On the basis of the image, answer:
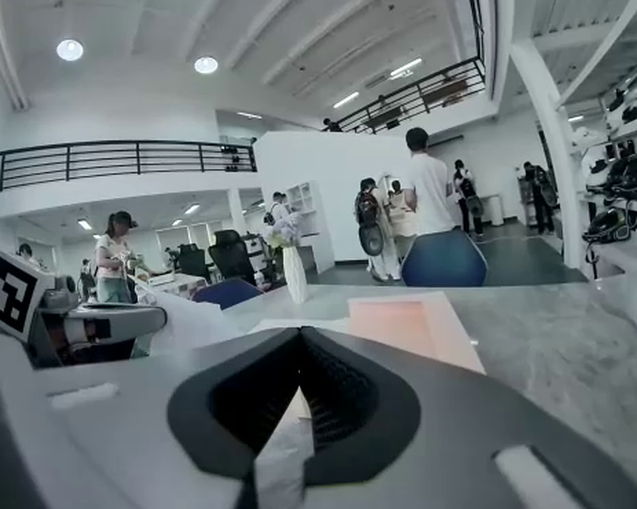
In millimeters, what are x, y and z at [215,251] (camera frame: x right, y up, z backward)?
(-1071, 20, -2020)

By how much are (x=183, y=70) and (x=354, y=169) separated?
18.407 feet

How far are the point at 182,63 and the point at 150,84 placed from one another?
48.82 inches

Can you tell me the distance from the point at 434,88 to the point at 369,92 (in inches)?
146.44

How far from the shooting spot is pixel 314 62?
5.042 m

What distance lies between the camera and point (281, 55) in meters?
4.628

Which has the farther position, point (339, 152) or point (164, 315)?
point (339, 152)

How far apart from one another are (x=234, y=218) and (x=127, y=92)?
4.288 meters

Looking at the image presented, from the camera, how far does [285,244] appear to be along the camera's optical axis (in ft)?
2.430

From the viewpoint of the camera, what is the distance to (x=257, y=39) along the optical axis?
3790 millimetres

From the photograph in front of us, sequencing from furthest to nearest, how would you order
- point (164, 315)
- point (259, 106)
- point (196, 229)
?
point (196, 229) > point (259, 106) > point (164, 315)

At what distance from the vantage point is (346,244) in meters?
4.281

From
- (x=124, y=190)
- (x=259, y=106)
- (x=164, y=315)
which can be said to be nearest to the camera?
(x=164, y=315)

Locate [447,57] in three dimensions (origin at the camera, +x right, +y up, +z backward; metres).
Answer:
(4.404, 6.214, -4.429)

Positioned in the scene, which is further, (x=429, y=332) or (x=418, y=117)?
(x=418, y=117)

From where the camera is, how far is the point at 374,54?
4.866 metres

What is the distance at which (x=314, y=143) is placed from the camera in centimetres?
403.9

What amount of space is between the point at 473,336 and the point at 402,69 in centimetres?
849.2

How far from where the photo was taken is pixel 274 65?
16.296 feet

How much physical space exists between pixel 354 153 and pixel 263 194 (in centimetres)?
280.4

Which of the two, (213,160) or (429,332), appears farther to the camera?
(213,160)

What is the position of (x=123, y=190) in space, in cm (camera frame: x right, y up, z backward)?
(-403.5, 122.0, -313.3)

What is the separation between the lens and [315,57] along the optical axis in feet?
15.735
